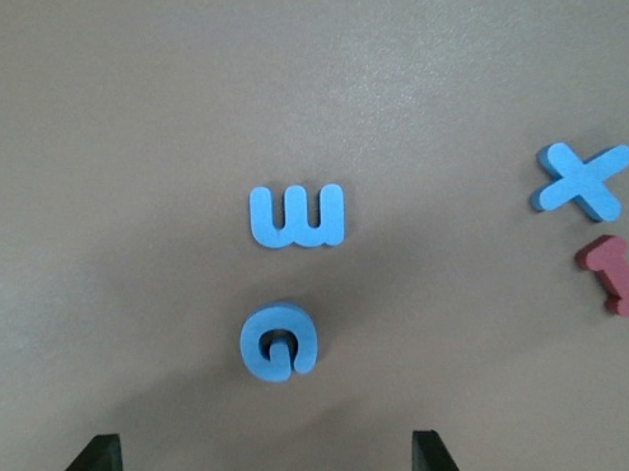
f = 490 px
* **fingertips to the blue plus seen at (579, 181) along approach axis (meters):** 0.03
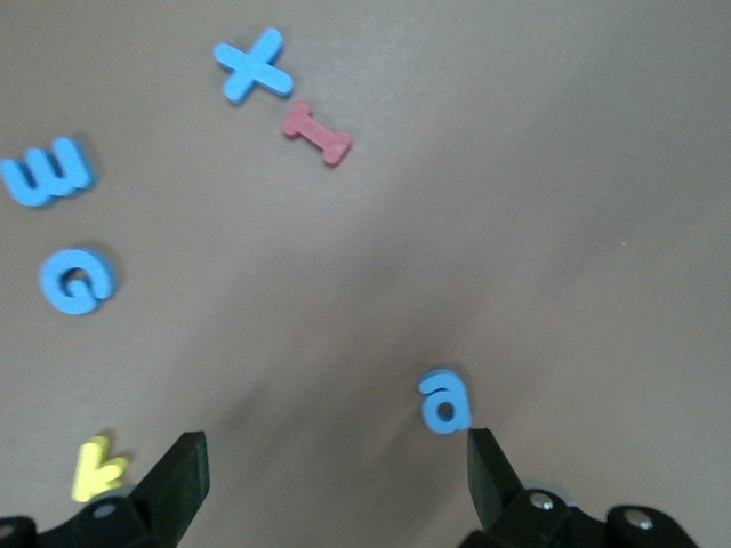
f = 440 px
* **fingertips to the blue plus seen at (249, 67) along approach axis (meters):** 0.06
